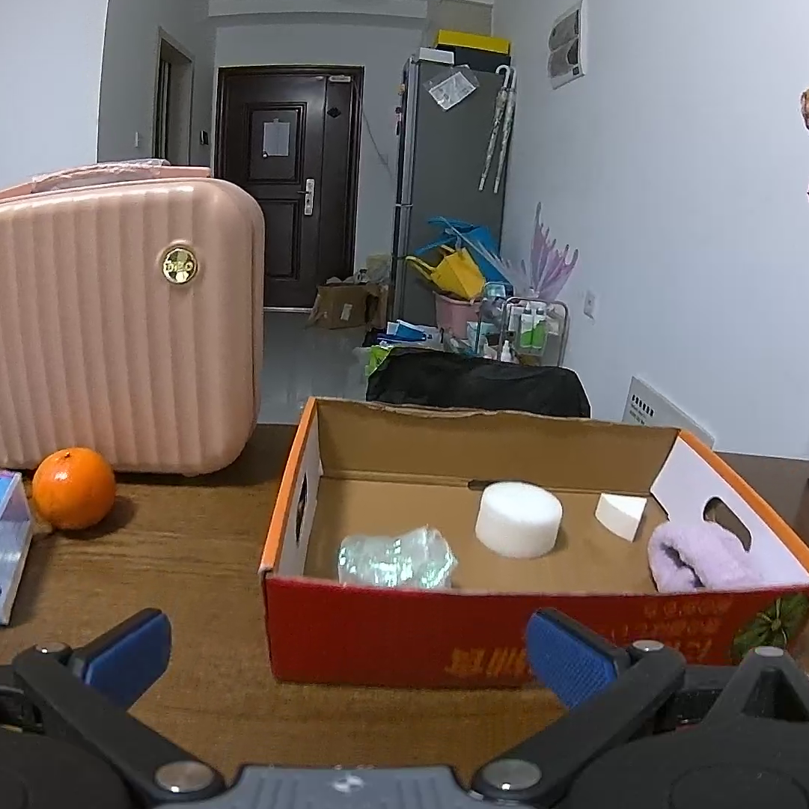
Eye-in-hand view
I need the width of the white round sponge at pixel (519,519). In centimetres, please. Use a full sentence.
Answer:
The breadth of the white round sponge at pixel (519,519) is about 5.8 cm.
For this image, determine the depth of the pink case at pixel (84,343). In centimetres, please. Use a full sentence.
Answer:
The camera sees the pink case at pixel (84,343) at a depth of 37.9 cm.
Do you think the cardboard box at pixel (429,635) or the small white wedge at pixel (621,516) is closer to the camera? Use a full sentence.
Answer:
Looking at the cardboard box at pixel (429,635) and the small white wedge at pixel (621,516), what sits nearer the lens is the cardboard box.
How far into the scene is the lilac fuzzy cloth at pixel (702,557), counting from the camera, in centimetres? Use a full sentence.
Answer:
From the viewpoint of this photo, the lilac fuzzy cloth at pixel (702,557) is 30.1 cm away.
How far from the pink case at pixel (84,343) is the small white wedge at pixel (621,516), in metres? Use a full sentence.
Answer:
The small white wedge at pixel (621,516) and the pink case at pixel (84,343) sit about 0.434 m from each other.
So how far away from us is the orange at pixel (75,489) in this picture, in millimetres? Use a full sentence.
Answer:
Measured from the camera, the orange at pixel (75,489) is 357 mm away.
